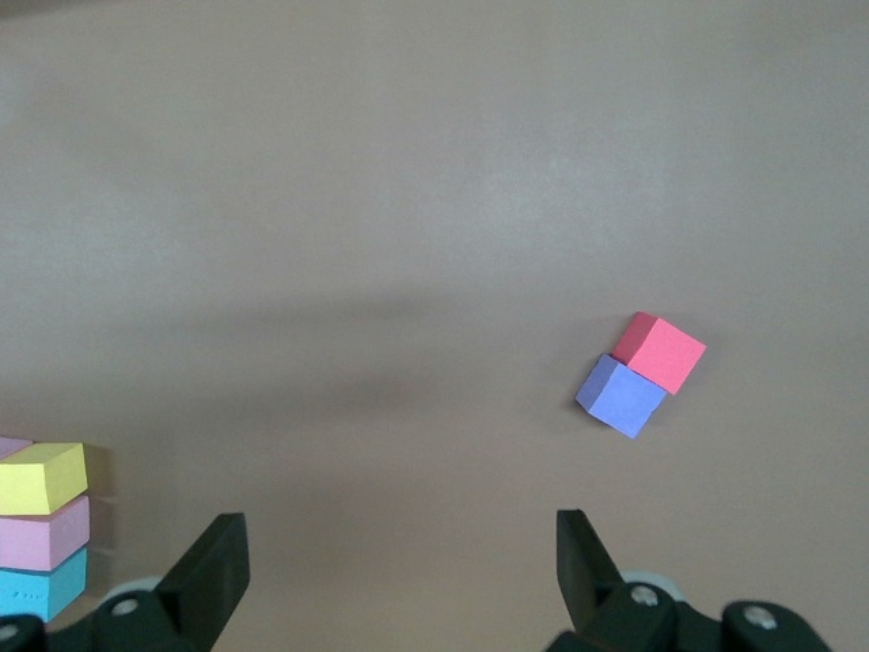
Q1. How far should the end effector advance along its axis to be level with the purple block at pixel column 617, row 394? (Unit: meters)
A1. 0.370

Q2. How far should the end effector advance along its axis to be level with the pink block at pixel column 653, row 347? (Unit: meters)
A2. 0.370

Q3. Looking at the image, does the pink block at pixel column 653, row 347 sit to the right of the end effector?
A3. Yes.

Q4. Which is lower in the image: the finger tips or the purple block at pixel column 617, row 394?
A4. The finger tips.

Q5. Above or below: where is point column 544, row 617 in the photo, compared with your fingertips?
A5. Below.

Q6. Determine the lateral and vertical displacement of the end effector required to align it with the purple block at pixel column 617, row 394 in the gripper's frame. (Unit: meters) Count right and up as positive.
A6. (0.198, -0.052)

